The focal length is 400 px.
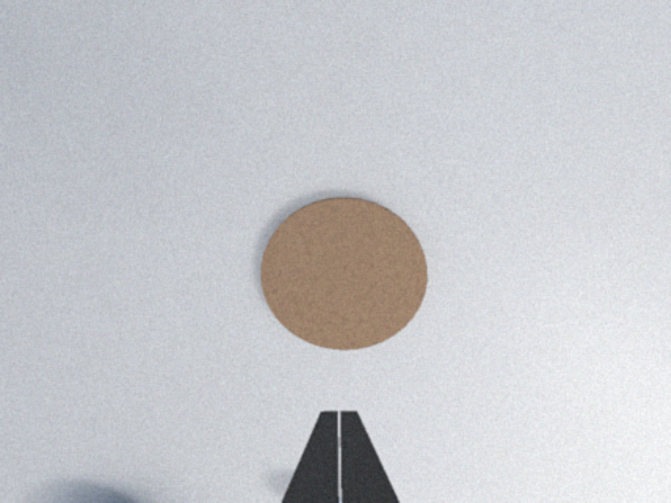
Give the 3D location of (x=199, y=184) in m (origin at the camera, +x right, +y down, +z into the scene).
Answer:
(-0.073, -0.036, 0.215)

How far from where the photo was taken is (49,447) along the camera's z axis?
0.291 m

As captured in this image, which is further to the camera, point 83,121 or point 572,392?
point 572,392

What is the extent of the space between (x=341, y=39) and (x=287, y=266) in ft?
0.388

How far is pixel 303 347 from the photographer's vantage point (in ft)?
0.825

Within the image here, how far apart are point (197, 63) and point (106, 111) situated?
2.13 inches

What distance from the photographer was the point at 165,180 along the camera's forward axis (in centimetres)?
21.5

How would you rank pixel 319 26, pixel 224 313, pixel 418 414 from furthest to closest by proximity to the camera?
pixel 418 414 → pixel 224 313 → pixel 319 26

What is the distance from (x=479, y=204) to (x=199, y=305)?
171mm

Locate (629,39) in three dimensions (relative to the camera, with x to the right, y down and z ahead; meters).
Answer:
(0.135, -0.097, 0.184)

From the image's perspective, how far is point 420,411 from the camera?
0.267 meters

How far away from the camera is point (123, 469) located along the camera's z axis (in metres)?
0.296

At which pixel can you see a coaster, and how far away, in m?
[344, 274], 0.228 m

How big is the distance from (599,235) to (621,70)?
8.2 centimetres

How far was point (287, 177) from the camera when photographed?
0.212 m

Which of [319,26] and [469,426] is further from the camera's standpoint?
[469,426]

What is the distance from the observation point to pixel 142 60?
19.4 centimetres

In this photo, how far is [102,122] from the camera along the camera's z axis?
0.673ft
